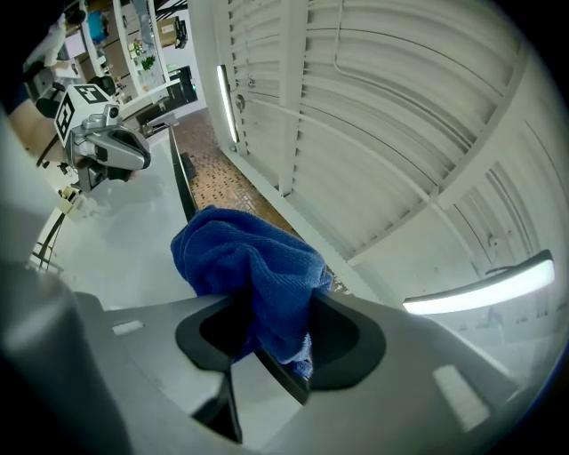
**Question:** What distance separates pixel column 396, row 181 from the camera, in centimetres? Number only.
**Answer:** 79.9

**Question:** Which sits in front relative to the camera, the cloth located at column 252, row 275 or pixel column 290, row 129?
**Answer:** cloth located at column 252, row 275

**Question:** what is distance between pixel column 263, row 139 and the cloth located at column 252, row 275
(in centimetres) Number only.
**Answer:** 225.0

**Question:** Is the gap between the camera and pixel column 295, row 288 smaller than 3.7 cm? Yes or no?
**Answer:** no

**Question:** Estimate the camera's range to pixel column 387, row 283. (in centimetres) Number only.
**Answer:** 133.6

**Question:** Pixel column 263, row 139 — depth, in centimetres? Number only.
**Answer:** 188.5

